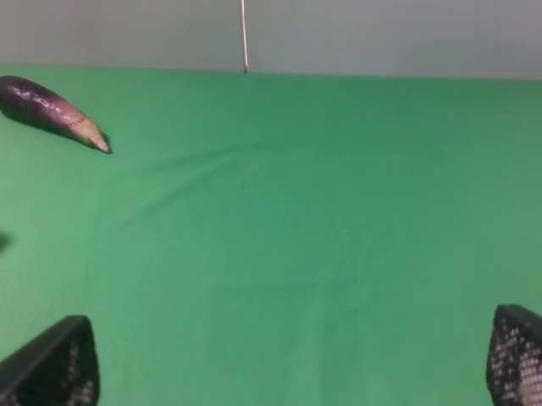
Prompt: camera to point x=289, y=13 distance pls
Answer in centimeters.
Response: Approximately 61.6 cm

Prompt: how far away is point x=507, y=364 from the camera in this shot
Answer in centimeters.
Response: Approximately 10.8 cm

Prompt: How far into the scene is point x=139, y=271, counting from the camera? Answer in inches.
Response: Approximately 17.7 in

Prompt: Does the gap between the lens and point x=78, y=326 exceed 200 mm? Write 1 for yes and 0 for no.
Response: 0

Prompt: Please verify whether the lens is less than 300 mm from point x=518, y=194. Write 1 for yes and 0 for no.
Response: 0

